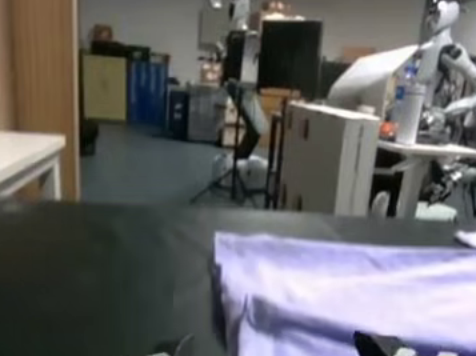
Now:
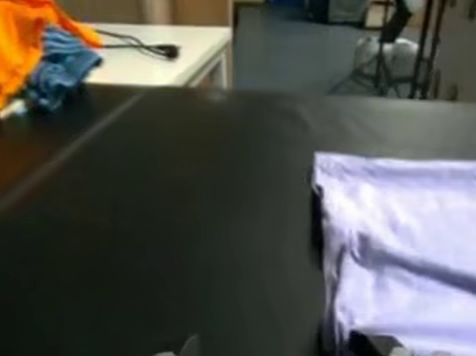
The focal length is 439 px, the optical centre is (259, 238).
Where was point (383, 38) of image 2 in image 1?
[236, 154]
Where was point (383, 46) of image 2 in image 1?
[237, 161]
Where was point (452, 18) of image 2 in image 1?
[291, 138]
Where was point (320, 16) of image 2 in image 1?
[180, 135]
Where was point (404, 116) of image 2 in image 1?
[232, 228]
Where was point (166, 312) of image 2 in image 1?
out of view
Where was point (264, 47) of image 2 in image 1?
[124, 160]
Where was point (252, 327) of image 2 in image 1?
out of view
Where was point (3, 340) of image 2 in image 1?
out of view
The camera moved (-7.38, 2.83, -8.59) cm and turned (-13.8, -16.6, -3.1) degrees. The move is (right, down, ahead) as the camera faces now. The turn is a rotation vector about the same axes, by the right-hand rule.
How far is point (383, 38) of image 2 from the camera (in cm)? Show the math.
In image 1: (236, 154)
Lens distortion: small
With the camera's turn undone = (236, 154) rotated by (13.8, 16.6, 3.1) degrees = (378, 34)
Parallax in x = 378 - 383 = -5 px, too small to triangulate
Estimated depth ≈ 350.5 cm
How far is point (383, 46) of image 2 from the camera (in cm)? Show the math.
In image 1: (237, 161)
Lens distortion: small
With the camera's turn undone = (237, 161) rotated by (13.8, 16.6, 3.1) degrees = (378, 42)
Parallax in x = 378 - 383 = -5 px, too small to triangulate
Estimated depth ≈ 341.3 cm
